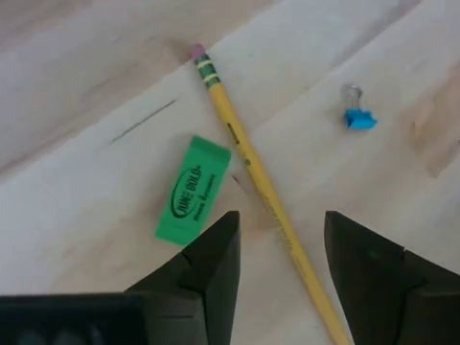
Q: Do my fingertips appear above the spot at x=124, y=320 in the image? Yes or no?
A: Yes.
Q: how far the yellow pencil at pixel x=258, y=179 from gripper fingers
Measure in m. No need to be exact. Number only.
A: 0.05
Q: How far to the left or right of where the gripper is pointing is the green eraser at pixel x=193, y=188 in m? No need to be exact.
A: left 0.04
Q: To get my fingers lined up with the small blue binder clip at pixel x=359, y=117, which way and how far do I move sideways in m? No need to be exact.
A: right 0.04
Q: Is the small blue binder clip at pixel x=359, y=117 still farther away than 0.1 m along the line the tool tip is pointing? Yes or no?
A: No.
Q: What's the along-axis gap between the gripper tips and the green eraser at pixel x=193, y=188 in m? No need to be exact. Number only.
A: 0.03
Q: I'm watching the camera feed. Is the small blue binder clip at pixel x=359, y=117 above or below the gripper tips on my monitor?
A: Above.
